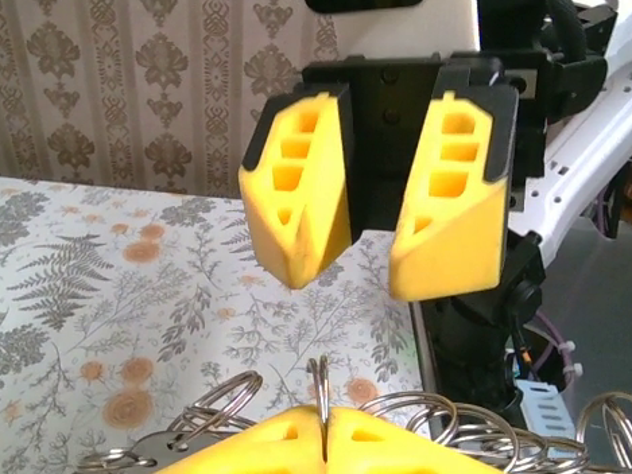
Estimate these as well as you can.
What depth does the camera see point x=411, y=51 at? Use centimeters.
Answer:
18.3 centimeters.
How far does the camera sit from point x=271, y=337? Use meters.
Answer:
0.517 meters.
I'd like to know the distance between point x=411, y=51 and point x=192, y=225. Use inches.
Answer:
20.3 inches.
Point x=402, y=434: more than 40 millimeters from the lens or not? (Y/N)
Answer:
Y.
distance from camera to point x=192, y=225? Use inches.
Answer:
26.0 inches.
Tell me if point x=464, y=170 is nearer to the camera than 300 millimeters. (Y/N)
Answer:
Y.
